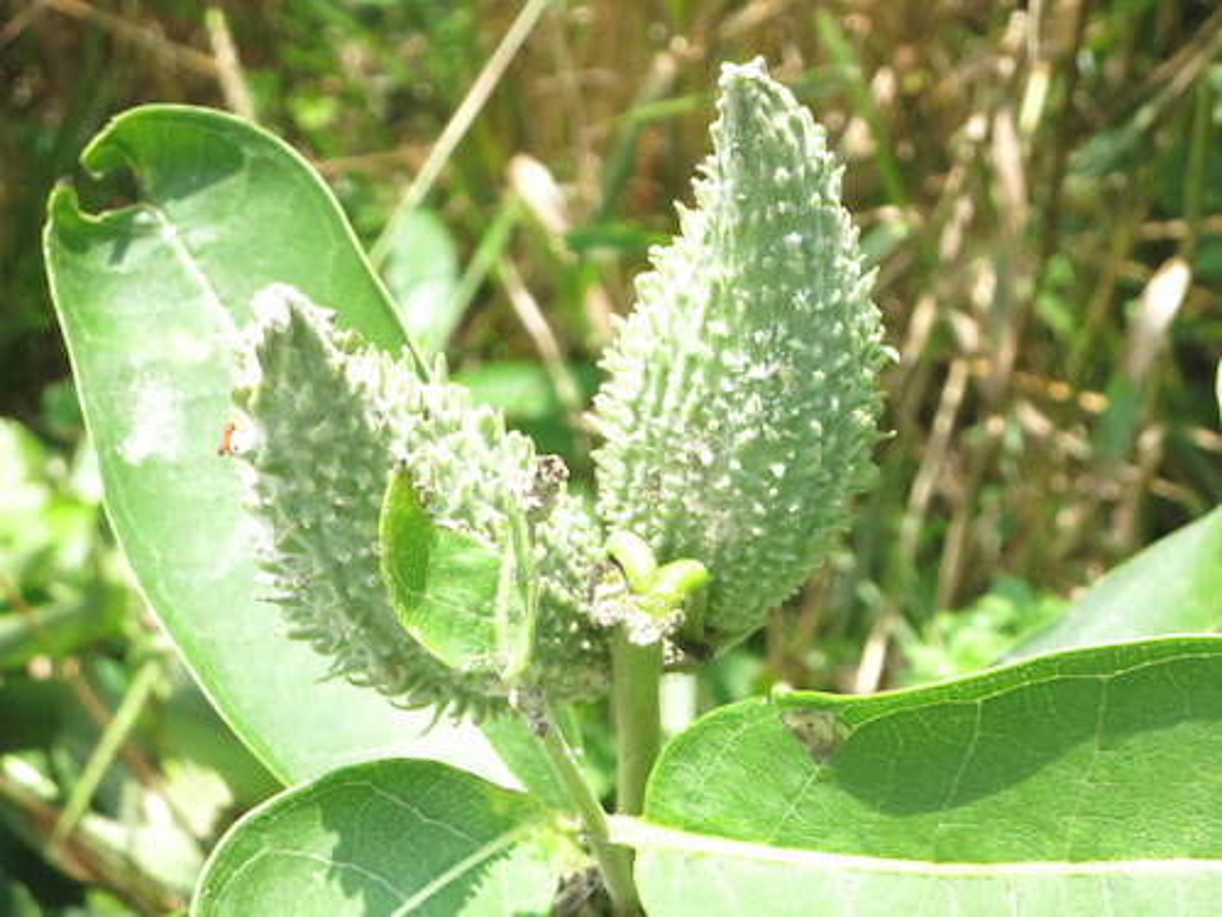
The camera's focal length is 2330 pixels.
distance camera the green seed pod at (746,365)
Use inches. 13
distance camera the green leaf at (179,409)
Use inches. 16
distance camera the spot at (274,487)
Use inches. 12
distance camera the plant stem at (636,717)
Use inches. 14
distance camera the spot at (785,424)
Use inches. 13
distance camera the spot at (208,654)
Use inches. 15
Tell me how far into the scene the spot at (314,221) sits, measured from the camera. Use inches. 16
